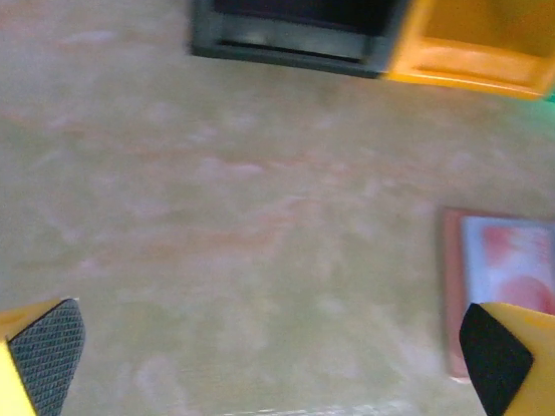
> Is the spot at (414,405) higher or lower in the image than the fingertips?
In the image, the spot at (414,405) appears lower than the fingertips.
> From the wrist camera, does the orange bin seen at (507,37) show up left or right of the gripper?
Going by the photo, right.
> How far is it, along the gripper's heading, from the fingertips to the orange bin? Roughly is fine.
0.24 m ahead.
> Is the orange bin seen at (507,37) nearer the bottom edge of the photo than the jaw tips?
No.
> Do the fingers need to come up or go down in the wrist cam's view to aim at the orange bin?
Up, in the image.
